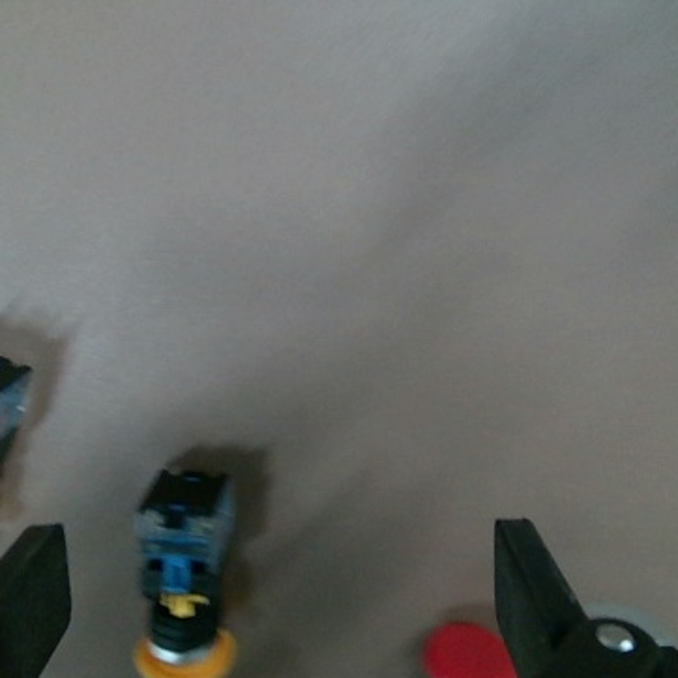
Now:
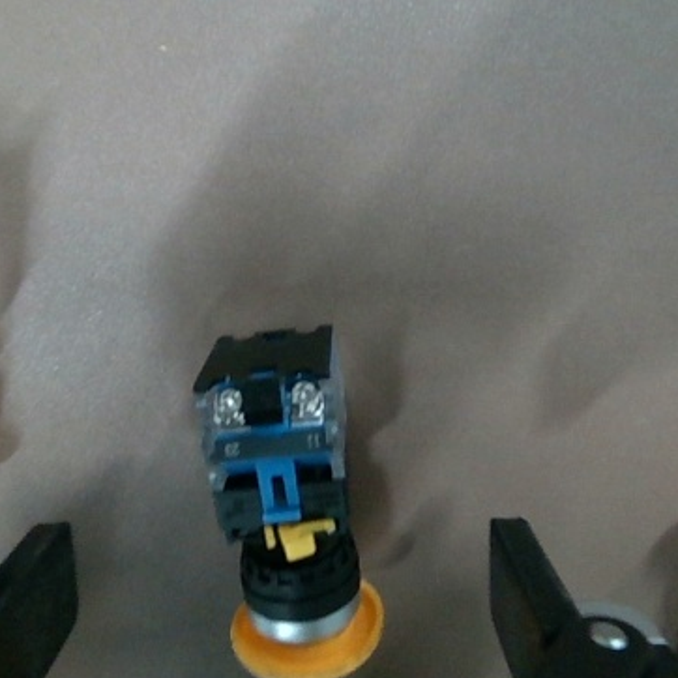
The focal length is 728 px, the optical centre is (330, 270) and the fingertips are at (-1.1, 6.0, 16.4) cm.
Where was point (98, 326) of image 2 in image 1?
[88, 449]
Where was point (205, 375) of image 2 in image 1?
[144, 499]
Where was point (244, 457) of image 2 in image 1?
[159, 552]
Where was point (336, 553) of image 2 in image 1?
[207, 616]
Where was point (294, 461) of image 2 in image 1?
[189, 559]
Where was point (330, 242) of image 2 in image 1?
[240, 423]
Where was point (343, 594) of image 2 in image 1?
[209, 640]
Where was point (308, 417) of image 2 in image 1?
[199, 536]
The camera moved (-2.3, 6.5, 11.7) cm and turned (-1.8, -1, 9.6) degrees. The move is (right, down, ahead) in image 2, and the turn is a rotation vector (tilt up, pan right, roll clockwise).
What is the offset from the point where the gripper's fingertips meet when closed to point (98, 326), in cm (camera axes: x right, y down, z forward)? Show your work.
Match in image 1: (88, 449)
Lens distortion: small
Without the rotation = (88, 449) rotated by (1.8, 1, -9.6) degrees = (135, 460)
Shift in y = 460 - 326 = 134 px
Pixels from centre = 460 - 270 = 190 px
Depth = (focal length * move down - pixels from centre * move ahead) / shift = (728 * 6.5 - 190 * 11.7) / 134 = (4732 - 2223) / 134 = 2509 / 134 = 18.7 cm
Right of the camera = (x - centre x) * depth / focal length = (98 - 330) * 18.7 / 728 = -6.0 cm
Down from the camera = (y - centre y) * depth / focal length = (326 - 270) * 18.7 / 728 = 1.4 cm
From the fingertips = (right, down, depth) - fingertips = (-6.0, 1.4, 18.7) - (-1.1, 6.0, 16.4) = (-4.9, -4.6, 2.3) cm
Between the fingers? no
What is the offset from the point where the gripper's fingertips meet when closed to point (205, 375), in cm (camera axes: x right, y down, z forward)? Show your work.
Match in image 1: (144, 499)
Lens distortion: small
Without the rotation = (144, 499) rotated by (1.8, 1, -9.6) degrees = (197, 500)
Shift in y = 500 - 375 = 125 px
Pixels from centre = 500 - 270 = 230 px
Depth = (focal length * move down - pixels from centre * move ahead) / shift = (728 * 6.5 - 230 * 11.7) / 125 = (4732 - 2691) / 125 = 2041 / 125 = 16.3 cm
Right of the camera = (x - centre x) * depth / focal length = (205 - 330) * 16.3 / 728 = -2.8 cm
Down from the camera = (y - centre y) * depth / focal length = (375 - 270) * 16.3 / 728 = 2.4 cm
From the fingertips = (right, down, depth) - fingertips = (-2.8, 2.4, 16.3) - (-1.1, 6.0, 16.4) = (-1.7, -3.6, -0.1) cm
Between the fingers? no
